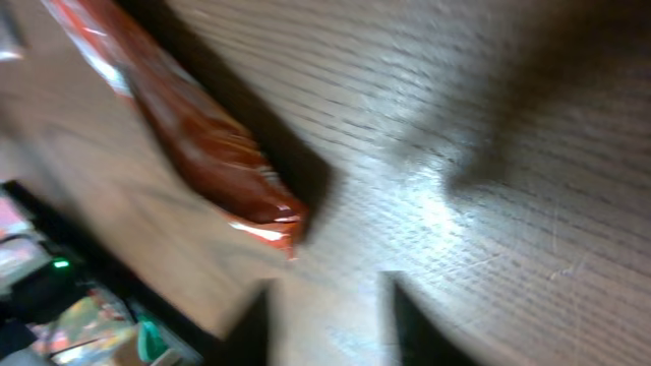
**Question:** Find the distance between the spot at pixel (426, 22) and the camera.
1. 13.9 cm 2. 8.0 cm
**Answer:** 2

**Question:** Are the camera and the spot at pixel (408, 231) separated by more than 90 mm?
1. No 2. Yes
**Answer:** 2

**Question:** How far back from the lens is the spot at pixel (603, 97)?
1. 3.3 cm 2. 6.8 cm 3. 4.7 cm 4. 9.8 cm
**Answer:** 2

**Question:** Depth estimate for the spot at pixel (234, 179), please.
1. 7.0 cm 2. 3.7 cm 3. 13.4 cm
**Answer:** 3

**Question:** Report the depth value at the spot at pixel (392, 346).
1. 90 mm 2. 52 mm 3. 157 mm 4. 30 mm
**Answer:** 3

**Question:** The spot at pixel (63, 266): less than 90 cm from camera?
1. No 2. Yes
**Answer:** 2

